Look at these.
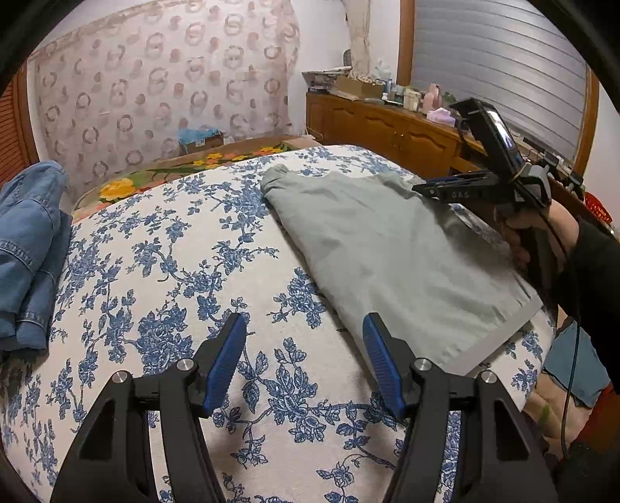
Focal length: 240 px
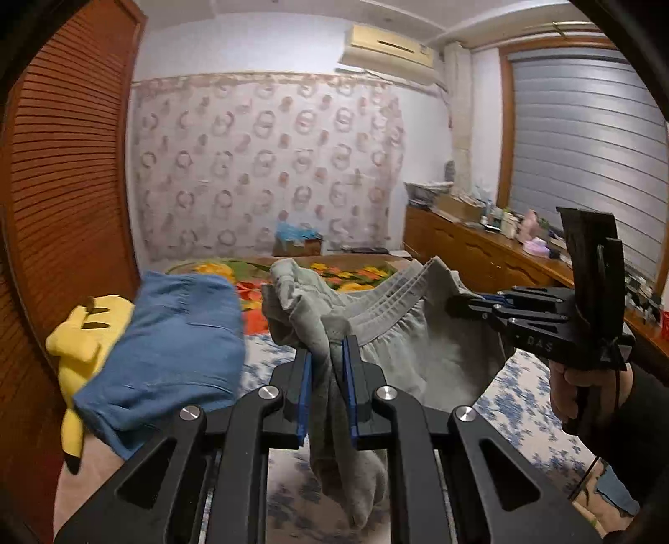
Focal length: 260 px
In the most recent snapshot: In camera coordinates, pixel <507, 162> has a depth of 146.9 cm.
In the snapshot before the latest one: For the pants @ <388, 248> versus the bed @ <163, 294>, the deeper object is the pants.
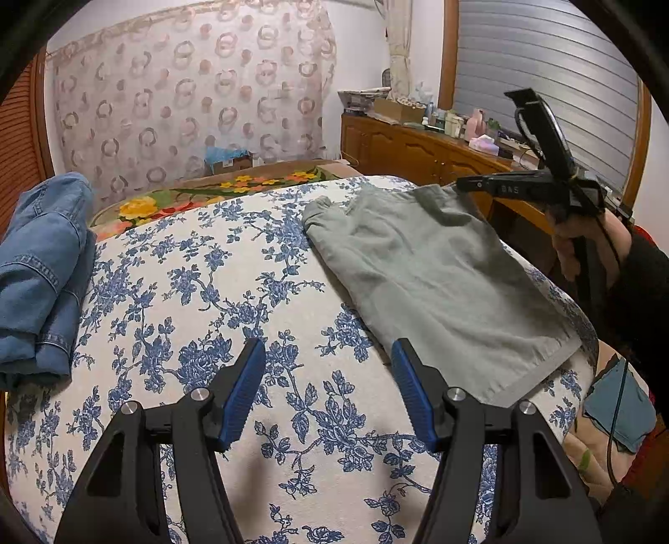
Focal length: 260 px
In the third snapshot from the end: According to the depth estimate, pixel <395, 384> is 6.9 cm from the camera.
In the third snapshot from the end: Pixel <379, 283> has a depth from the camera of 17.4 cm.
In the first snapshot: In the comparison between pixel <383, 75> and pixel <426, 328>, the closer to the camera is pixel <426, 328>.
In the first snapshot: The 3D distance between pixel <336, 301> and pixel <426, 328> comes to 6.8 cm.
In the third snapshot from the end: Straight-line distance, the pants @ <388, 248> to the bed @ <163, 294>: 19.7 cm.
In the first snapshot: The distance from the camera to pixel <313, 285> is 18.5 cm.
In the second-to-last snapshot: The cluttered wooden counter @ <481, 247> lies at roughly 143.8 cm from the camera.
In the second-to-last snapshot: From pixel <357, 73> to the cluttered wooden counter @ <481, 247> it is 166.8 cm.
